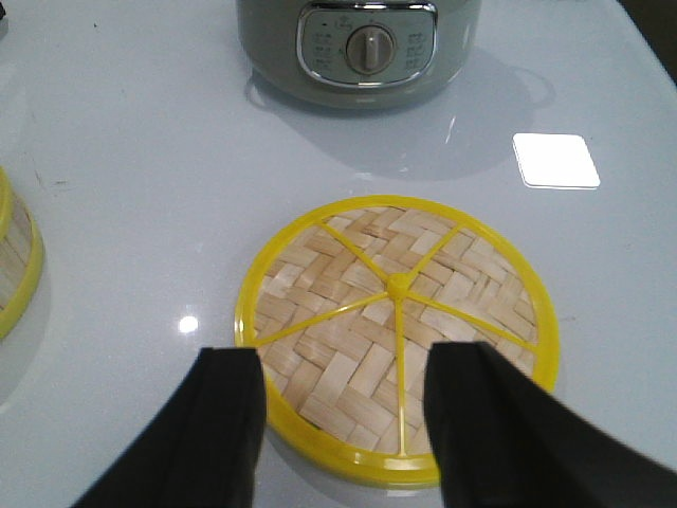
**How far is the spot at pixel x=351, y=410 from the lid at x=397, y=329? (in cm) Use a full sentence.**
The distance from the spot at pixel x=351, y=410 to the lid at x=397, y=329 is 5.6 cm.

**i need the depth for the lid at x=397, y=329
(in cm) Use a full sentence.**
The distance between the camera and the lid at x=397, y=329 comes out to 32.4 cm.

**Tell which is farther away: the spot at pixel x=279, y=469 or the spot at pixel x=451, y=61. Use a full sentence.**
Out of the spot at pixel x=279, y=469 and the spot at pixel x=451, y=61, the one further from the camera is the spot at pixel x=451, y=61.

